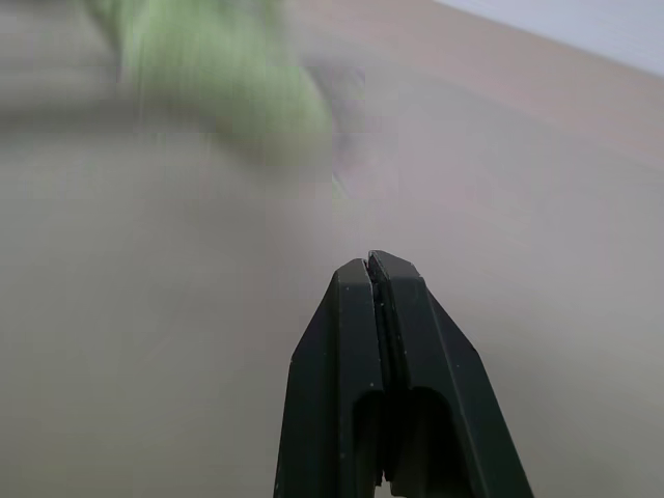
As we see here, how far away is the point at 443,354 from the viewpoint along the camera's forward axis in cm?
6.3

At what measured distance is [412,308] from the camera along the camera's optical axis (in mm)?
69

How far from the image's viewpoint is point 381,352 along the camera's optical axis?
0.066 m

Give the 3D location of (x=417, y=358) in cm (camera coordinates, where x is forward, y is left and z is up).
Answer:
(6.1, -1.4, -1.6)

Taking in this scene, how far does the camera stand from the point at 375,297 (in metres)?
0.077

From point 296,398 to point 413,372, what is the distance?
1.7 centimetres

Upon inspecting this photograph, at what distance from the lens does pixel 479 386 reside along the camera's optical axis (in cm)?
6.2

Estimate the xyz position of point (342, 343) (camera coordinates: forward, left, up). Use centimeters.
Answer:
(6.4, -0.2, -1.5)

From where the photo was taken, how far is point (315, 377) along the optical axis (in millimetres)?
62

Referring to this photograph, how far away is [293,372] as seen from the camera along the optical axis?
0.063 meters

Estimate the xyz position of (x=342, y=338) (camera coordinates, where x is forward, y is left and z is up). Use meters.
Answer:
(0.064, -0.003, -0.014)

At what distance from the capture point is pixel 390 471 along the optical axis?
6.6 centimetres

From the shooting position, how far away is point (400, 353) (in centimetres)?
6.3
